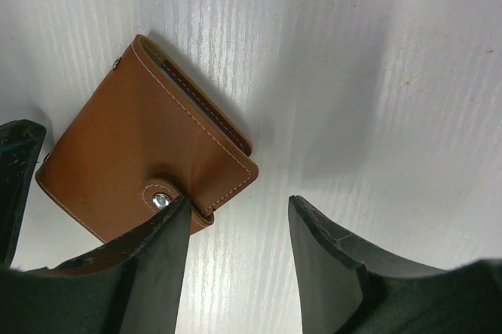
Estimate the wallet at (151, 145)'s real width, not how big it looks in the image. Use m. 0.08 meters
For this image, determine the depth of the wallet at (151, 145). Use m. 0.15 meters
